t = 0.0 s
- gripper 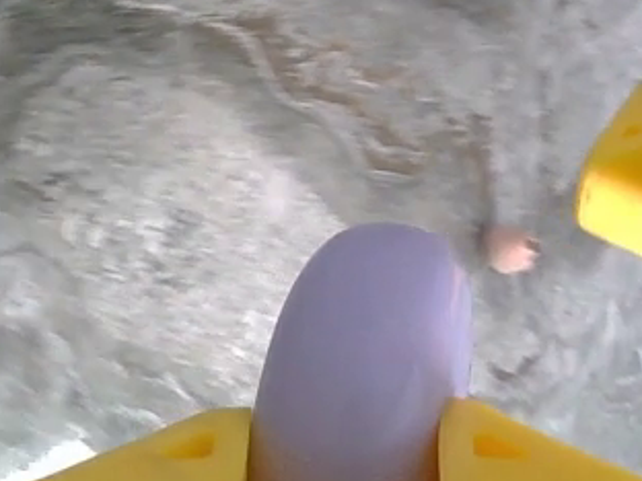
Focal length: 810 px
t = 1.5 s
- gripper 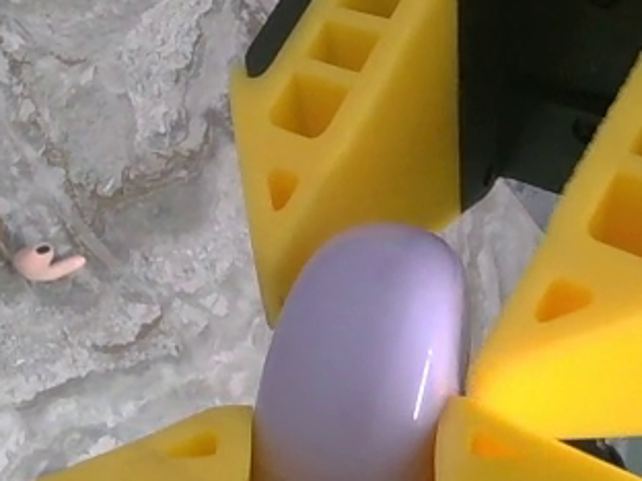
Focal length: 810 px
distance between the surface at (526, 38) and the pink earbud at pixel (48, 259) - 23.0 centimeters
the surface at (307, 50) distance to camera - 12.4 centimeters
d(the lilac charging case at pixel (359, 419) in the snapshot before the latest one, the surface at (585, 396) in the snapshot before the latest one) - 29.5 centimeters
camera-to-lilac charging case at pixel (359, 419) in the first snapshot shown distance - 8.2 centimeters
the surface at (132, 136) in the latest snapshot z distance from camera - 39.4 centimeters
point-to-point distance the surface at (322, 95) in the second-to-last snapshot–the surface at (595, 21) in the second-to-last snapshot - 17.5 centimeters
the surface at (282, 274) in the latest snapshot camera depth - 11.0 centimeters
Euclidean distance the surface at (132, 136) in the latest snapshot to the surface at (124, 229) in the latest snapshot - 5.1 centimeters
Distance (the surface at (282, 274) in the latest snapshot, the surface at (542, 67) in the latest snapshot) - 7.7 centimeters
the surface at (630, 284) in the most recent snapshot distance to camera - 9.2 centimeters
